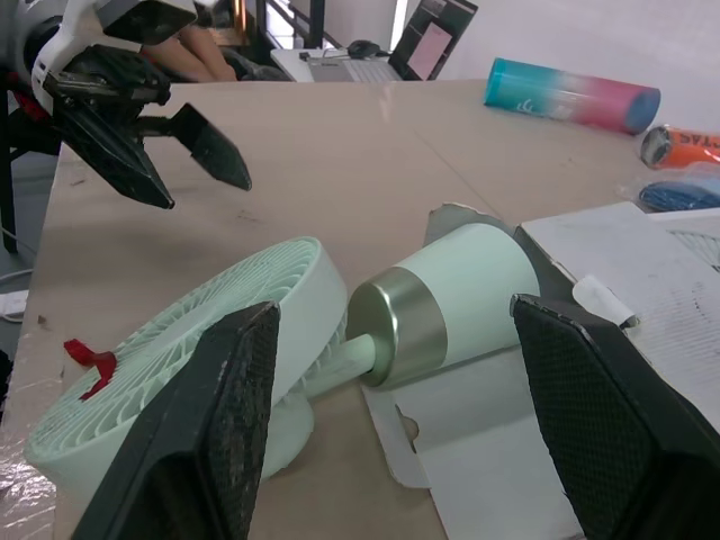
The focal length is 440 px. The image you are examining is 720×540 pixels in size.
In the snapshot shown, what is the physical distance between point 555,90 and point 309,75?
60.5 cm

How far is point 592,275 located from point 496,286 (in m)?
0.05

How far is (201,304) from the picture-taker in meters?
0.20

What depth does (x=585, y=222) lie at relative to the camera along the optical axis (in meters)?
0.27

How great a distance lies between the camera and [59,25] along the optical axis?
10.55 inches

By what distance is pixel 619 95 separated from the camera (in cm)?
60.7

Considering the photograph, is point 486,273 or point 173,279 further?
point 173,279

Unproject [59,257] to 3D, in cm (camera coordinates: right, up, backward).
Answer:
(-21.6, 1.0, -31.5)

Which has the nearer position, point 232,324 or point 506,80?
point 232,324

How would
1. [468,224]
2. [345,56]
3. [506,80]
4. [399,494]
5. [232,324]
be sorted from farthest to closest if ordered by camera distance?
[345,56] → [506,80] → [468,224] → [399,494] → [232,324]

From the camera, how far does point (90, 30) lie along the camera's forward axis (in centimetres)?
24.2

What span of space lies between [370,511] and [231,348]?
176 millimetres

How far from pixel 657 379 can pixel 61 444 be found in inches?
6.30

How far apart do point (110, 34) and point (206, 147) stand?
80 mm

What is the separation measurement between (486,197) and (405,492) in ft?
1.01

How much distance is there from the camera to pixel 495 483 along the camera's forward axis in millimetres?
228

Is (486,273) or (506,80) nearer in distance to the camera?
(486,273)

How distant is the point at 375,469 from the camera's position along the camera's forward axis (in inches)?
8.99

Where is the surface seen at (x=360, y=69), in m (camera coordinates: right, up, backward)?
(0.002, 0.491, -1.075)

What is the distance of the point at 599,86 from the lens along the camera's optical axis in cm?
60.9

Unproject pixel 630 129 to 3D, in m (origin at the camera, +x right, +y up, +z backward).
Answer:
(0.383, 0.199, -0.617)

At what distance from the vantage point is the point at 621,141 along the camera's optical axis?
0.61m

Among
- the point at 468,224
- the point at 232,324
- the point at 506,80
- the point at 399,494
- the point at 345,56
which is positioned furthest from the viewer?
the point at 345,56
